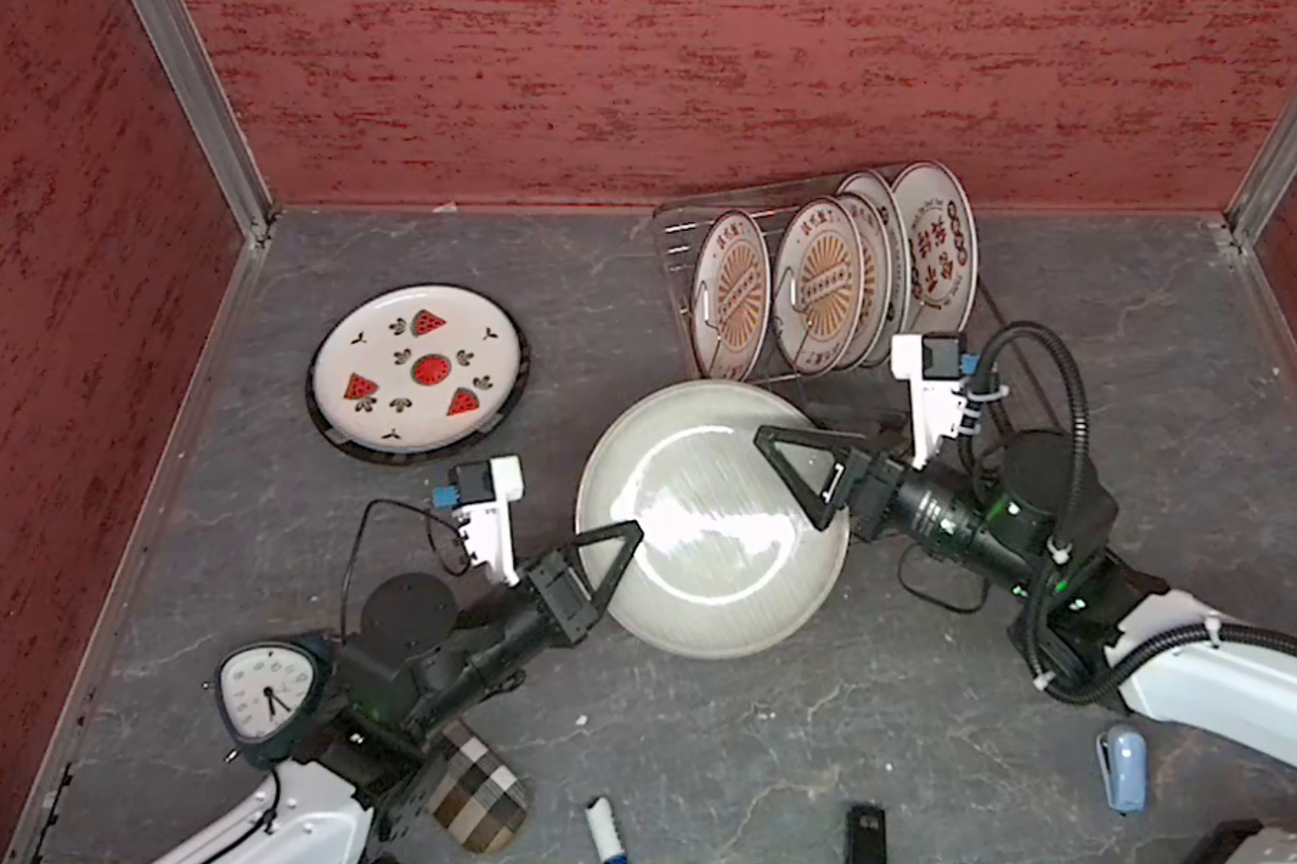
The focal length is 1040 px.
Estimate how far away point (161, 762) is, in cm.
83.8
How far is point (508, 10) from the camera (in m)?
1.069
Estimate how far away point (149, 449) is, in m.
1.055
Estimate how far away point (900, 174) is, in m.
1.086
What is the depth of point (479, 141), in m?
1.204
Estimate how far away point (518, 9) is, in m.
1.069
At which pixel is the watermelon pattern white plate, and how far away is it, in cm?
(407, 370), 108.1 cm
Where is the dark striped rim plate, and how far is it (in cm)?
(407, 370), 108.1 cm
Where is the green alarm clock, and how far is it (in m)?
(280, 698), 0.827 m
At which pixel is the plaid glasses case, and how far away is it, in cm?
(476, 797), 78.9 cm
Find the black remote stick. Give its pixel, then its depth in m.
(866, 827), 0.783 m
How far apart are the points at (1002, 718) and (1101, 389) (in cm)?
38.6
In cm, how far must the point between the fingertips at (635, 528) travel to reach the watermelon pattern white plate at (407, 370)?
40.2
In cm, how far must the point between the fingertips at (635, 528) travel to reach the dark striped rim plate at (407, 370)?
40.2
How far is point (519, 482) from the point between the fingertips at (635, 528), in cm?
10.0
